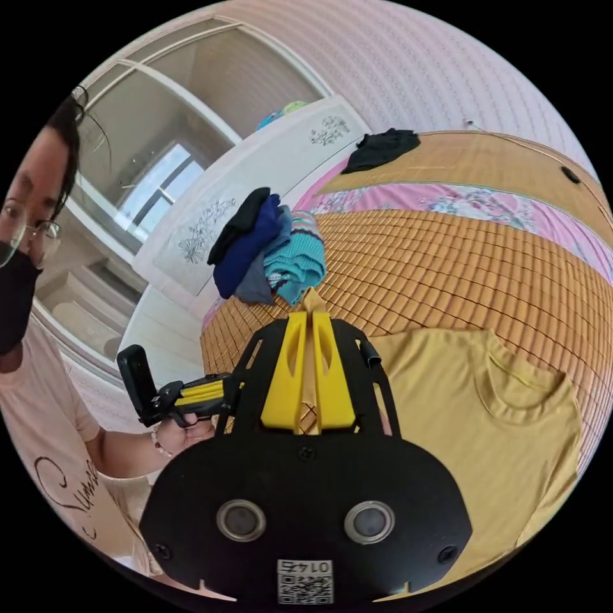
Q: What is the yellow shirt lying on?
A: The yellow shirt is lying on the brown woven mat.
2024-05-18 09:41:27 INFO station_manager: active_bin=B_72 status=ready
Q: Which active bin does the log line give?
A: B_72
Q: What's the distance from my viewpoint to the spot at pixel (407, 191) (cm)?
A: approximately 53.2 cm
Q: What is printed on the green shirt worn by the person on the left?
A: The person's shirt isn't green; it is a pale, whitish shirt with dark cursive writing on it.
Q: depth of the spot at pixel (433, 352)
[cm]
A: approximately 27.0 cm
Q: What's the range from the camera to the bamboo mat seen at (447, 268) (cm)?
A: approximately 32.1 cm
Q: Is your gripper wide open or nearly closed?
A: Your gripper looks nearly closed, with only a narrow gap between its fingers.
